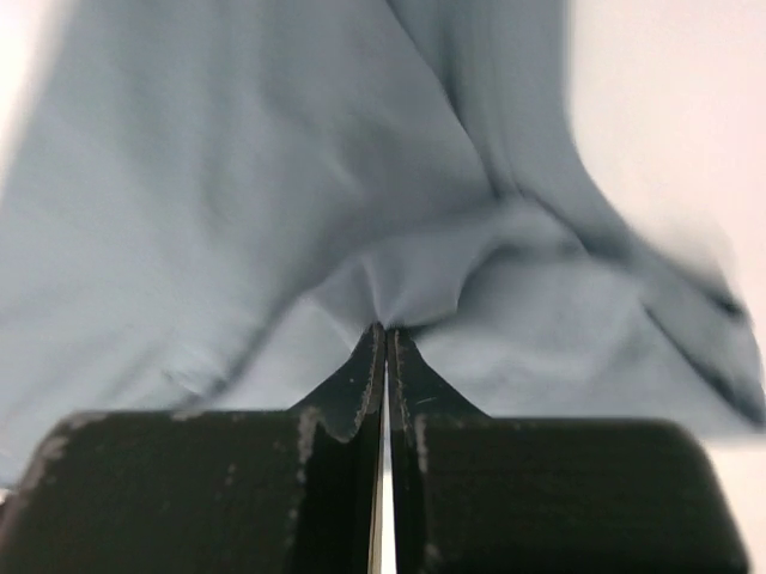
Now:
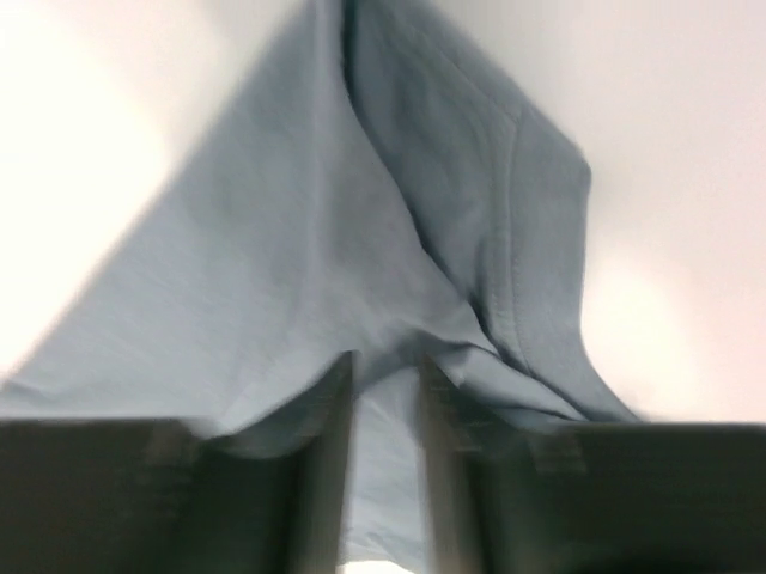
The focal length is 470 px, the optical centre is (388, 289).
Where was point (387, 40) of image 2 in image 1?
out of view
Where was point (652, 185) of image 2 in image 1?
out of view
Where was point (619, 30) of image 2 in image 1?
out of view
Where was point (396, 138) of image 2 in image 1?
out of view
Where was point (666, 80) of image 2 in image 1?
out of view
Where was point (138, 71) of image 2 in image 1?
out of view
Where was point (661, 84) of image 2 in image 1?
out of view
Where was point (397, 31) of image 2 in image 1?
out of view
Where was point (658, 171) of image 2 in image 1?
out of view
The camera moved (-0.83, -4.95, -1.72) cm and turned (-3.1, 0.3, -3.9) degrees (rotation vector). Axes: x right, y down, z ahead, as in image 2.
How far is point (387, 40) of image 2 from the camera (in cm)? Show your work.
Match in image 1: out of view, so can't triangulate
Estimated depth ≈ 11.9 cm
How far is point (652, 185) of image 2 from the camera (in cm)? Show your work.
Match in image 1: out of view, so can't triangulate
Estimated depth ≈ 12.9 cm
